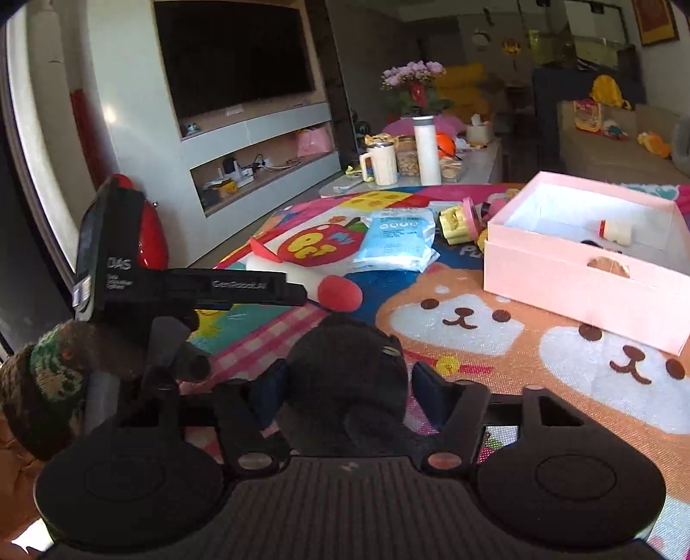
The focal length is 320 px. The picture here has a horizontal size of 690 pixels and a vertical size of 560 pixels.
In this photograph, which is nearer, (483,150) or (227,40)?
(483,150)

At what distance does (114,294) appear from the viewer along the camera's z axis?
14.2 cm

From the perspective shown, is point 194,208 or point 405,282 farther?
point 194,208

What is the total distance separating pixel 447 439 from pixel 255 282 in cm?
16.7

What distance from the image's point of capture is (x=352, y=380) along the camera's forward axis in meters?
0.11

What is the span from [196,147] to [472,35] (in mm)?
5445

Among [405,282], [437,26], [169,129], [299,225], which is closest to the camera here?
[405,282]

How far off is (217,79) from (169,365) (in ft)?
7.72

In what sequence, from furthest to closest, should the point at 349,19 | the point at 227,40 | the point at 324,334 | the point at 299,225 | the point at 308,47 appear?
the point at 349,19 > the point at 308,47 > the point at 227,40 > the point at 299,225 > the point at 324,334

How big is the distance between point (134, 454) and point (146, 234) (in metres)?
1.46

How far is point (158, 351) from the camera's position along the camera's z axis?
188mm

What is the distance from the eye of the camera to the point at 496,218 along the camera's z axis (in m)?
0.25

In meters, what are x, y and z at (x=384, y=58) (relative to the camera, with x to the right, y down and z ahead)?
(0.471, -3.289, 3.679)

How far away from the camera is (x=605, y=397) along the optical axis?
156 millimetres

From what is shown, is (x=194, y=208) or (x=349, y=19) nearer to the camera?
(x=194, y=208)

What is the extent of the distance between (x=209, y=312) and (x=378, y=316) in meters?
0.19

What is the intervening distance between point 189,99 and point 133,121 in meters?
0.47

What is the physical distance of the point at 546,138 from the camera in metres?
1.98

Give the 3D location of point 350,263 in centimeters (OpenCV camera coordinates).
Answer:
(0.0, -3.1, 37.2)

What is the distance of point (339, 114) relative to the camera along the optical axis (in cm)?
300.4

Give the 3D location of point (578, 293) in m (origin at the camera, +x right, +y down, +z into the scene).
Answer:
(0.175, 0.002, 0.203)

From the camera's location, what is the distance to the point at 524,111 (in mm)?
3219

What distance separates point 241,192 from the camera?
2.16 meters
